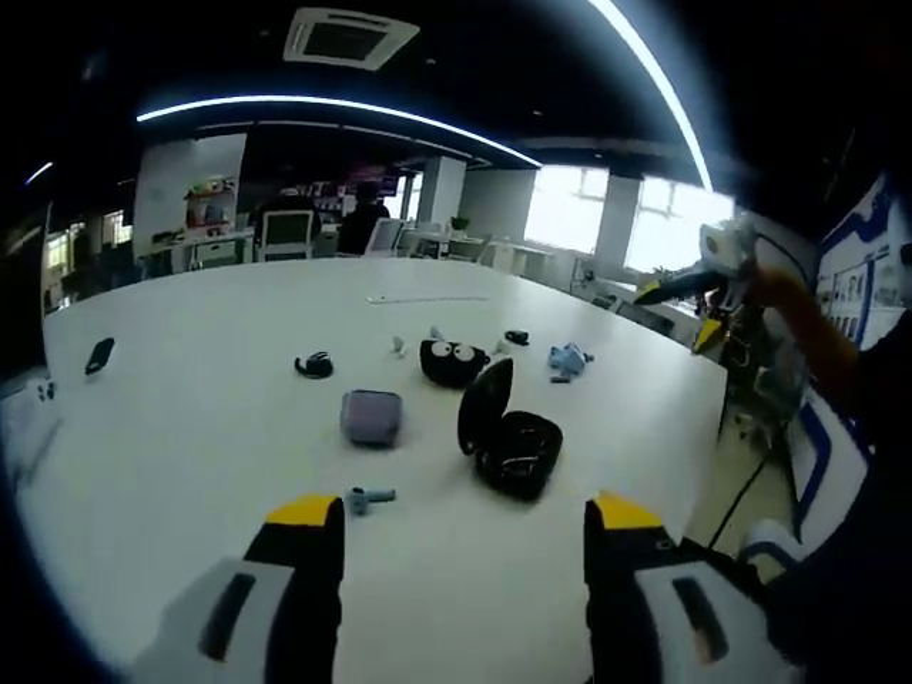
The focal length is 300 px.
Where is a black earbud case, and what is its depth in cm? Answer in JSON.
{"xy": [515, 445], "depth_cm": 21.6}
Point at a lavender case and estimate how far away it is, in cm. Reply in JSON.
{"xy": [372, 413], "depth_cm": 21.4}
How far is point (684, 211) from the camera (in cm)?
324.9
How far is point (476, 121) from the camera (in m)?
3.640
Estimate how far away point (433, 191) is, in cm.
578.9
